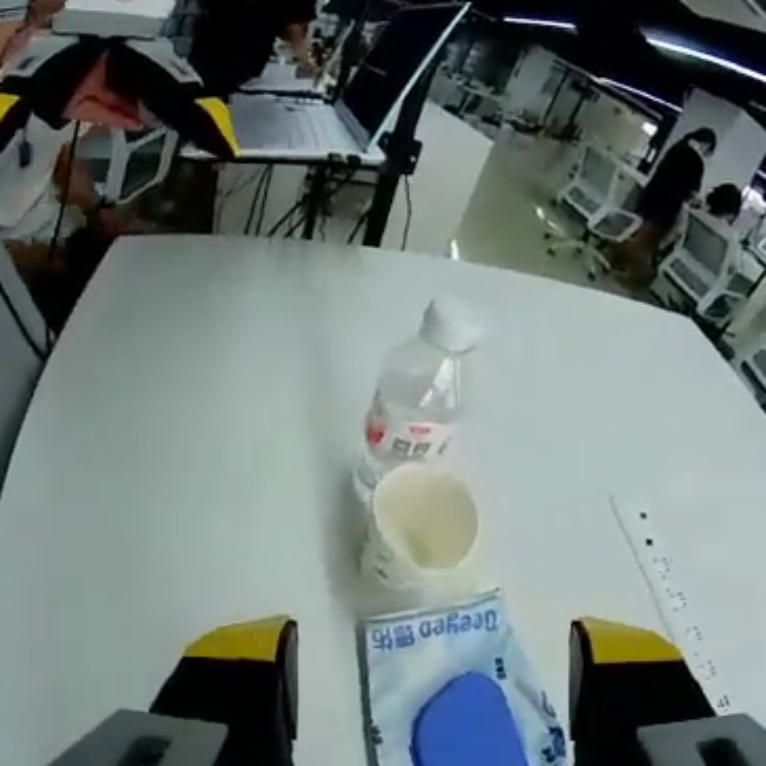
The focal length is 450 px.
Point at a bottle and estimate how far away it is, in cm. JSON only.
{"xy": [416, 401], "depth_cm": 26.0}
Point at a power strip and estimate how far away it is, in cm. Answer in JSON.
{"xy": [660, 569], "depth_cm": 38.9}
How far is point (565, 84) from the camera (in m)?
4.181
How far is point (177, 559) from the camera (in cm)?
26.4
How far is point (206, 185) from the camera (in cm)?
151.4
